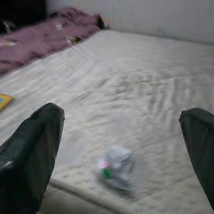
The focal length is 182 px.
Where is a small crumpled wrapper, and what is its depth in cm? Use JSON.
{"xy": [115, 167], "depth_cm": 34.9}
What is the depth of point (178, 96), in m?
0.61
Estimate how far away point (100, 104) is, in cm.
54.0
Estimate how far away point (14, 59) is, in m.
0.74
